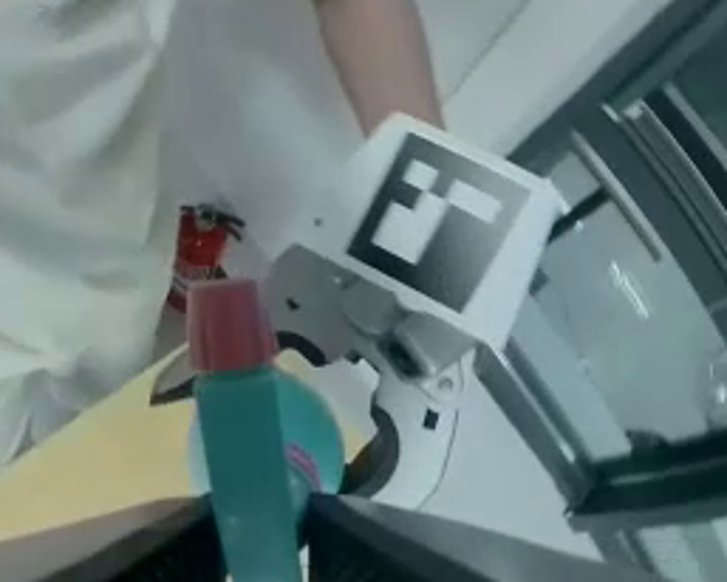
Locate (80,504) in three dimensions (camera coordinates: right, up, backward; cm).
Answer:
(-31.6, -25.3, -38.9)

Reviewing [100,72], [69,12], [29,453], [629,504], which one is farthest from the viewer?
[629,504]

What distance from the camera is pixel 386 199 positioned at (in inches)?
6.10

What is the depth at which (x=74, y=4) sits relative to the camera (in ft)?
0.489

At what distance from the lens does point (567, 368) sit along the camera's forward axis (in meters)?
1.418

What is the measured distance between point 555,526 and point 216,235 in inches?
51.44

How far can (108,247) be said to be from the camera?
27.7 cm

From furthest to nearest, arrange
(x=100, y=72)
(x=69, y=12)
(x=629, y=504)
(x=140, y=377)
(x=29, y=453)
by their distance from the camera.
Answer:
(x=629, y=504)
(x=140, y=377)
(x=29, y=453)
(x=100, y=72)
(x=69, y=12)

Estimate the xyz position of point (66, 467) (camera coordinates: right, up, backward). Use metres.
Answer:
(-0.340, -0.213, -0.399)

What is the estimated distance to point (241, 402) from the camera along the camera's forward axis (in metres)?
0.082

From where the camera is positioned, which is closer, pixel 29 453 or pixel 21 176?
pixel 21 176

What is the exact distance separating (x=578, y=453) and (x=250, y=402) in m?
1.468

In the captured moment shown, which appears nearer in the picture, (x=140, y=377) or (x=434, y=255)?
(x=434, y=255)

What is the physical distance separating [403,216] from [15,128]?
0.194 metres

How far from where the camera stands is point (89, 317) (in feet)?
1.059

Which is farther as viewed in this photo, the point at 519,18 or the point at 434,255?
the point at 519,18

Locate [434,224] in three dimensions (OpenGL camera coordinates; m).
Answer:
(0.025, 0.023, -0.153)

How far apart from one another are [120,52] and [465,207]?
0.196 metres

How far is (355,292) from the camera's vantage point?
0.601 feet

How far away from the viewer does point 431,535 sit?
85 mm

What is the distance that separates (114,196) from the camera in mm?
249

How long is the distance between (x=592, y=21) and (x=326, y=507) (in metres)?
0.593

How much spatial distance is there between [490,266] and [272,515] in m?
0.107
